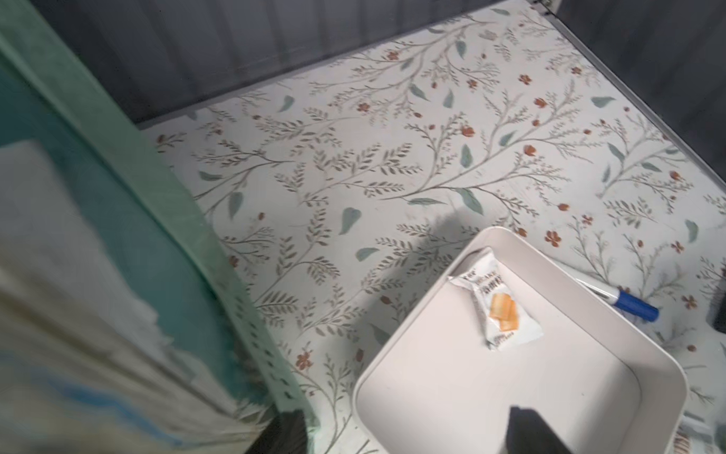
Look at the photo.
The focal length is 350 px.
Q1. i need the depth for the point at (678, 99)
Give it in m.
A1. Approx. 0.424 m

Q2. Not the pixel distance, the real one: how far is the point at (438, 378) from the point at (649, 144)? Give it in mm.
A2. Approx. 363 mm

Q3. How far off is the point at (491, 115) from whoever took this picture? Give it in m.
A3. Approx. 0.419 m

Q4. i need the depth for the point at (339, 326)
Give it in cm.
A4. Approx. 32.2 cm

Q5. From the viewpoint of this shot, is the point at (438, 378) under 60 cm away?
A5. Yes

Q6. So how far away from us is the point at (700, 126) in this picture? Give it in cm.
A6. Approx. 41.2 cm

